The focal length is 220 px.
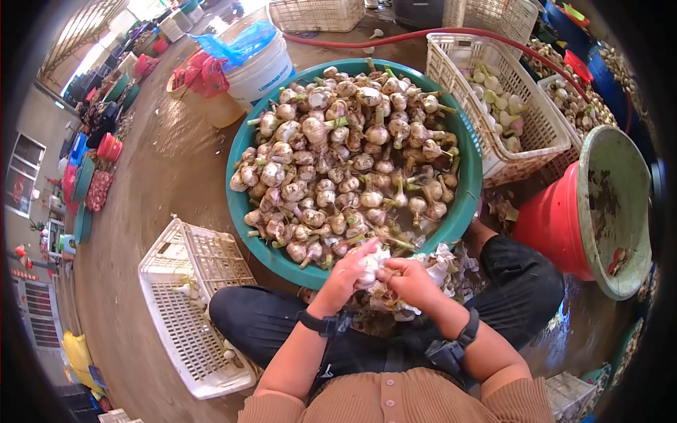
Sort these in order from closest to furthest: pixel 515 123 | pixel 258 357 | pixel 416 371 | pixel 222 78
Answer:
pixel 416 371, pixel 258 357, pixel 222 78, pixel 515 123

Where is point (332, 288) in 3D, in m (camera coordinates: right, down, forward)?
(-0.003, 0.109, 0.306)

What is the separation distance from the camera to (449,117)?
1.893 ft

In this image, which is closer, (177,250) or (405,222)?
(405,222)

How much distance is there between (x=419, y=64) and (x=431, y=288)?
3.989ft

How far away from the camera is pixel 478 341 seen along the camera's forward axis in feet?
0.761

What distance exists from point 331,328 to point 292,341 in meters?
0.069

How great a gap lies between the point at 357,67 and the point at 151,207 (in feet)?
4.528

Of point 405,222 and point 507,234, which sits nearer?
point 405,222

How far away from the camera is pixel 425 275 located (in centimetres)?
30.8

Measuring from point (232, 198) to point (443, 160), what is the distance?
61.4 cm

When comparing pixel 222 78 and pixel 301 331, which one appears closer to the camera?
pixel 301 331

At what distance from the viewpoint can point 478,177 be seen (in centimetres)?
47.3

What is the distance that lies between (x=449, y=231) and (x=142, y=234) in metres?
1.618

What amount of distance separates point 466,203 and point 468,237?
0.494ft

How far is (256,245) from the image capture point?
0.543 m

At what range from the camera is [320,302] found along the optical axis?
31.2 centimetres

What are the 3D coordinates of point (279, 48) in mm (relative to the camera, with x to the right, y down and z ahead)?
(-190, -567, 563)

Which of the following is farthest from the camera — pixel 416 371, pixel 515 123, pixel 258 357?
pixel 515 123

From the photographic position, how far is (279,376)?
271 millimetres

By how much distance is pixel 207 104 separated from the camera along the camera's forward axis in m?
0.798

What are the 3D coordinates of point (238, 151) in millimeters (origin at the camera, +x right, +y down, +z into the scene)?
(-312, -203, 632)

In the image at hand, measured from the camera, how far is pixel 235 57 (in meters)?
0.458
